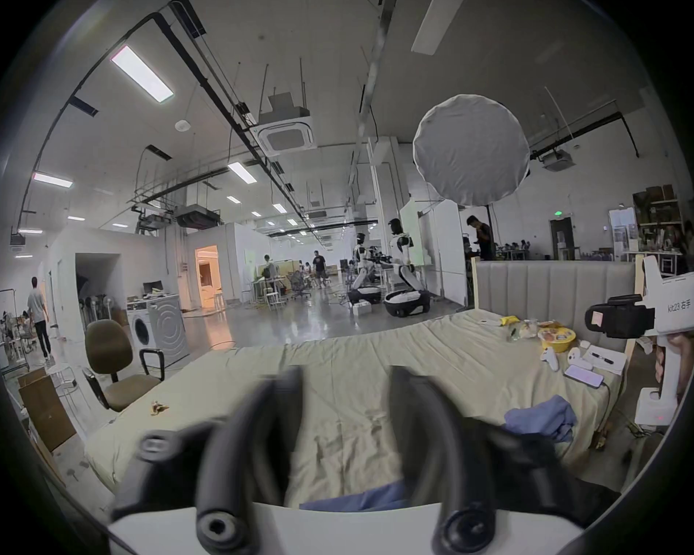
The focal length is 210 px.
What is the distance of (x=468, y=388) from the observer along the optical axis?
54.9cm

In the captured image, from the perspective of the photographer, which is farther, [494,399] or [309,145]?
[309,145]

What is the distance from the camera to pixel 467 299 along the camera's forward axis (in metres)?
2.833

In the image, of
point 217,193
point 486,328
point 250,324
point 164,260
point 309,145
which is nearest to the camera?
point 486,328

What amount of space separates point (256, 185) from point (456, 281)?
736.9 cm

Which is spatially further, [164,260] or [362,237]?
[164,260]

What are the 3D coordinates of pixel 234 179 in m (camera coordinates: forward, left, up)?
(6.383, 4.147, 3.606)

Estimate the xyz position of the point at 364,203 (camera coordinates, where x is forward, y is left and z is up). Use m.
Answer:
(7.987, -0.704, 2.961)

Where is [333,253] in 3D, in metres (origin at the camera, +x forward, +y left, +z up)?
(7.940, 0.533, 0.914)

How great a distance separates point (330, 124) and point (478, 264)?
610.1 cm

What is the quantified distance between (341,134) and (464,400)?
7.240 metres

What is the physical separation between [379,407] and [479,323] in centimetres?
86.1

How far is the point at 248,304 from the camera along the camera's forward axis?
249.06 inches

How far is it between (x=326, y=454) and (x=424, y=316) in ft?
9.336

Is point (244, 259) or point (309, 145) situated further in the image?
point (244, 259)

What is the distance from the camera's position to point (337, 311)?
435.3cm

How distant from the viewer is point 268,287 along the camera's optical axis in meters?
6.158

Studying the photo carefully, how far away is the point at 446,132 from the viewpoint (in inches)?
40.70

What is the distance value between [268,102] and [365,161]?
4.182 metres

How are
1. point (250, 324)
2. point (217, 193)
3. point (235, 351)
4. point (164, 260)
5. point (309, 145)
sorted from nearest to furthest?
point (235, 351), point (309, 145), point (250, 324), point (164, 260), point (217, 193)

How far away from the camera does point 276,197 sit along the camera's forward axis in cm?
738.8

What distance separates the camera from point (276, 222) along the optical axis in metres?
7.979

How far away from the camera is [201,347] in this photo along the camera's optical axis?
261.3 centimetres
